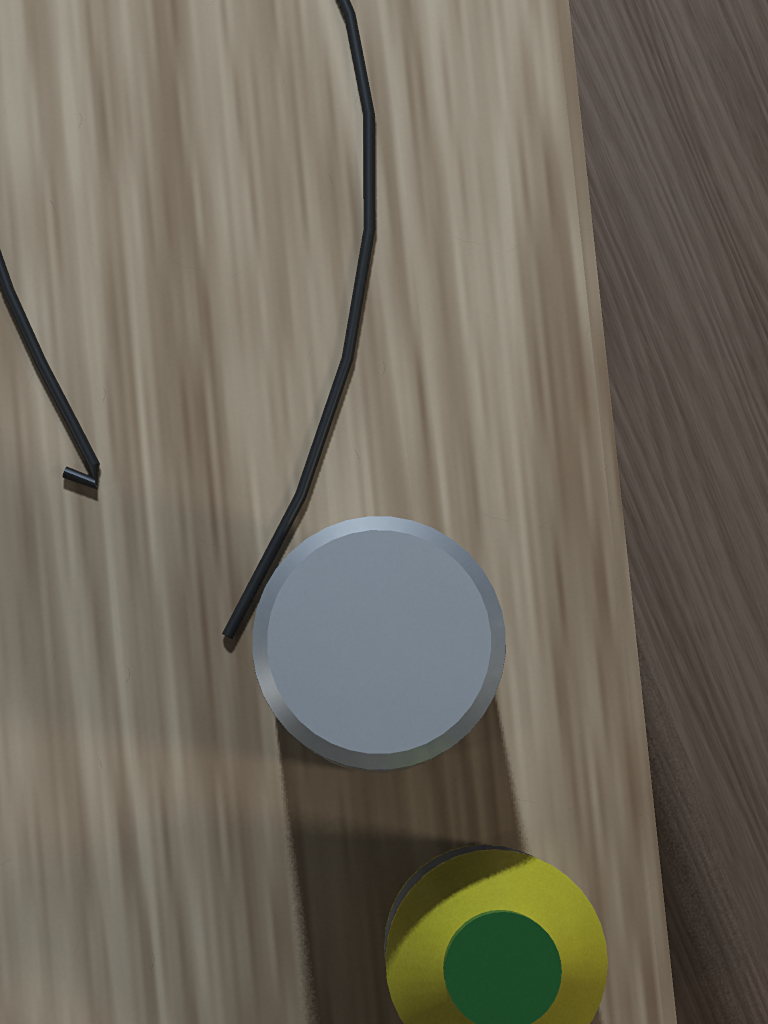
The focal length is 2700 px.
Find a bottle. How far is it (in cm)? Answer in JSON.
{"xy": [493, 942], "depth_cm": 69.1}
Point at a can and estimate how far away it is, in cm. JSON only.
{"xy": [379, 643], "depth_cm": 69.8}
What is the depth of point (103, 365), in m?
0.829
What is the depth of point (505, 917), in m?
0.691
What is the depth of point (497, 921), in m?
0.691
